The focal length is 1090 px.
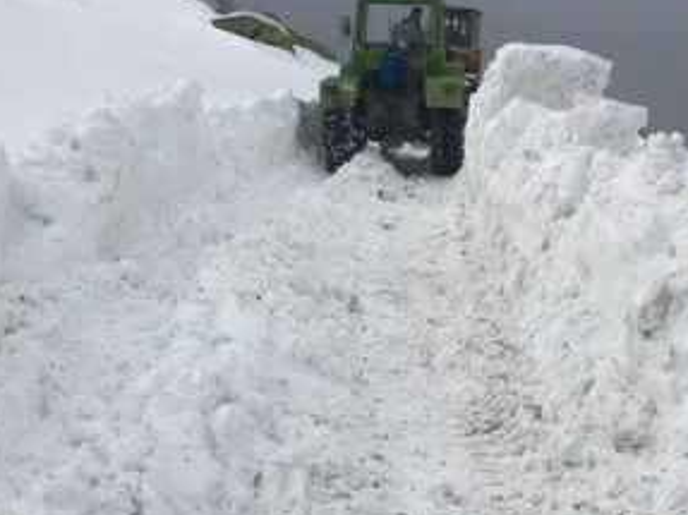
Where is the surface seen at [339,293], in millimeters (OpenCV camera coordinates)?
(-30, 260, 7978)

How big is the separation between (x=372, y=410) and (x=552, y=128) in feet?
16.8

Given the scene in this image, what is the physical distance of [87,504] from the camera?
4.21 m

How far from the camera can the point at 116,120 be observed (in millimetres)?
8350

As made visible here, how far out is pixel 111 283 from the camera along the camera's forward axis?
676 centimetres

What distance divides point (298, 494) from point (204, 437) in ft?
1.67

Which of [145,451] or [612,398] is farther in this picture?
[612,398]

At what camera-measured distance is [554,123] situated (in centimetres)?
1051

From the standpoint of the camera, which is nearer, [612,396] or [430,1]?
[612,396]

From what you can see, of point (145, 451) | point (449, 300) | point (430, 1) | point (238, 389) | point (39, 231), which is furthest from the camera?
point (430, 1)

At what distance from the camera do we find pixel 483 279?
29.7 feet

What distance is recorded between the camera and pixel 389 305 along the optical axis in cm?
814

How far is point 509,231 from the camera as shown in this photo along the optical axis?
9214mm

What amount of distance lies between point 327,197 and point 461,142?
4298 millimetres

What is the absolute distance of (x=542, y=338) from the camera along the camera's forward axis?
6.84 meters

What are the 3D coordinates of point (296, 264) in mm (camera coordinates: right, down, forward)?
(-357, 52, 8296)

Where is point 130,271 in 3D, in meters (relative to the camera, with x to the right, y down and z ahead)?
(-1.35, 0.09, 7.05)

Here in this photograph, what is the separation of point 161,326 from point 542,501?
246cm

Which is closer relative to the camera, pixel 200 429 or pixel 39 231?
pixel 200 429

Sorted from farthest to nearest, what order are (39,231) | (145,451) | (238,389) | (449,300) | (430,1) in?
(430,1), (449,300), (39,231), (238,389), (145,451)

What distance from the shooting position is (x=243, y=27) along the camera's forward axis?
95.3 feet

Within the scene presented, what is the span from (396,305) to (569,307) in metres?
1.64

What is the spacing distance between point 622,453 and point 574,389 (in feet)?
2.77
